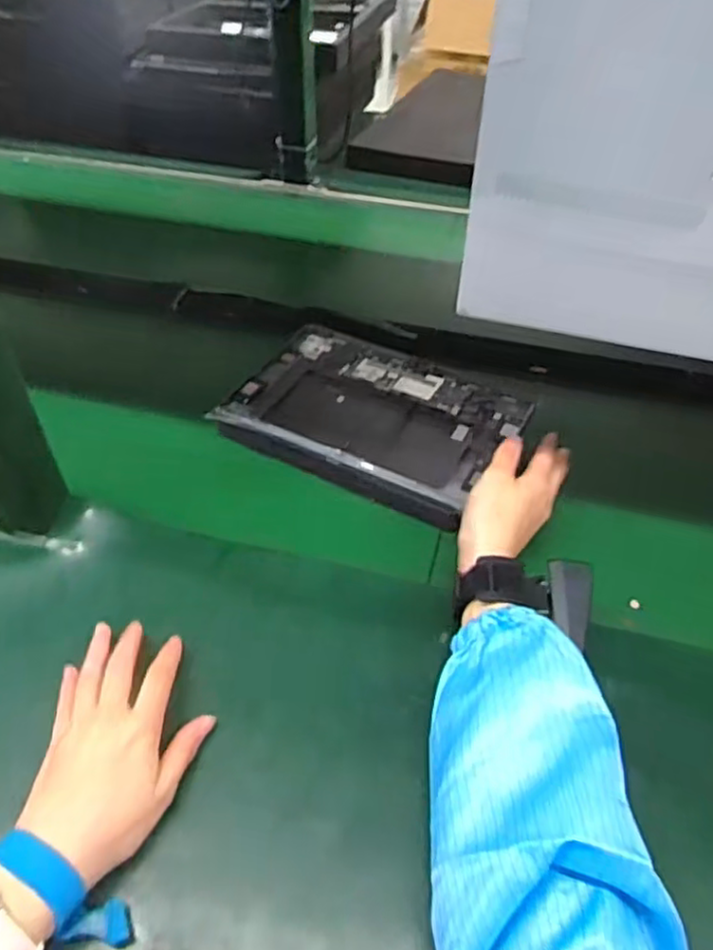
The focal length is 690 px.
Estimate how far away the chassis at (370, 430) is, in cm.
63.5
